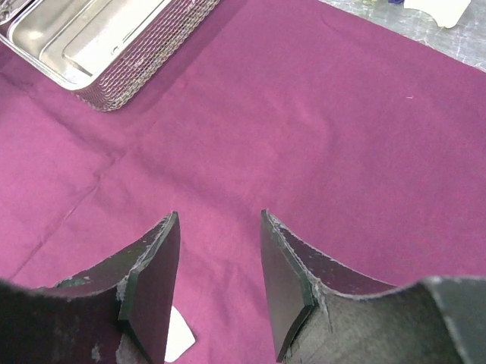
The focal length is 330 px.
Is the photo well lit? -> Yes, the scene is bright and evenly lit.
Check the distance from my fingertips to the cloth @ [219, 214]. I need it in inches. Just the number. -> 6.6
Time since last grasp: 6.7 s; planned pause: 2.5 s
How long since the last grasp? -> It has been 6.7 s since the last grasp.
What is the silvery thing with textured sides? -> A metallic basket or tray
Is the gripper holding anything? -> No, nothing is held between its open fingers.
